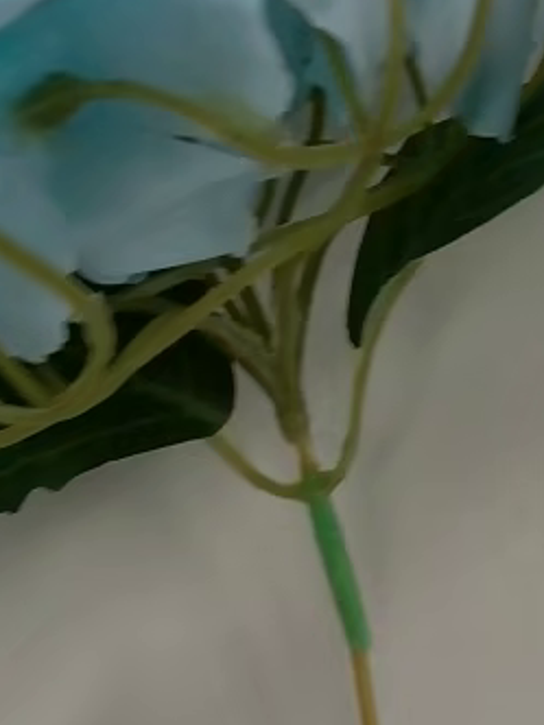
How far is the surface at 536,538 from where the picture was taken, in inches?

~6.4 in

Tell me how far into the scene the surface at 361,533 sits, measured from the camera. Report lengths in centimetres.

~15.4 cm

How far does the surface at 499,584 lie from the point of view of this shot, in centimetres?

~16.1 cm

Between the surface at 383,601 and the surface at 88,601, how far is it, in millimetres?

~54 mm

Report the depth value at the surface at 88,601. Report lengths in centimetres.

~14.3 cm

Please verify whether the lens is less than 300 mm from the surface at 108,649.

yes

